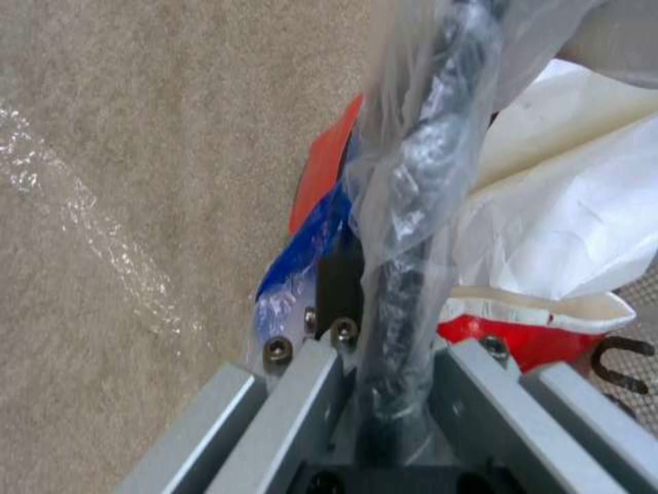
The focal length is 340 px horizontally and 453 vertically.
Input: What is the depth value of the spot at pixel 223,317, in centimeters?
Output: 39.0 centimeters or so.
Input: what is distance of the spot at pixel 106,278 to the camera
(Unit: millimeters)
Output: 356 millimeters or so.
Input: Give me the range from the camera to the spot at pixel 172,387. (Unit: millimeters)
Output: I'd say 368 millimeters.
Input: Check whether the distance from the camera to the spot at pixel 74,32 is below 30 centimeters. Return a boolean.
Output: False
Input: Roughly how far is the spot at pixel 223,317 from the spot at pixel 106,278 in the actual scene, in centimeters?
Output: About 12.6 centimeters, straight-line.
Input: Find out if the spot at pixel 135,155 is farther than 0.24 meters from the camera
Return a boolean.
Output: True
